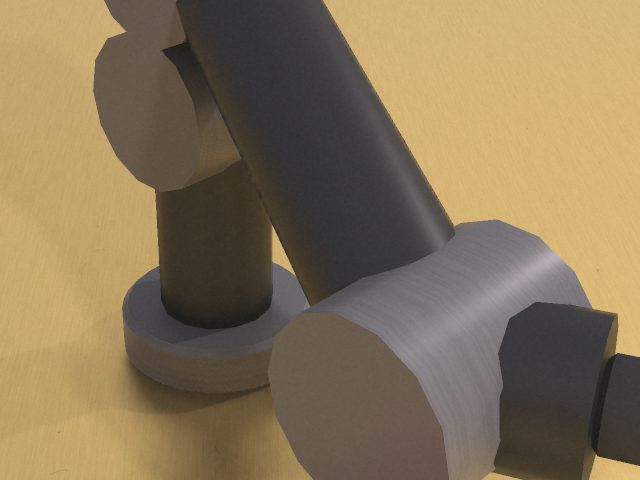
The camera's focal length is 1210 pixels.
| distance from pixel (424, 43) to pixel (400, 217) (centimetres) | 83.9 |
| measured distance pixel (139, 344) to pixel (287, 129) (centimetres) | 27.3 |
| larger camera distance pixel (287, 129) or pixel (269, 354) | pixel (269, 354) |
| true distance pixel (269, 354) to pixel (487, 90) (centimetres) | 53.7 |
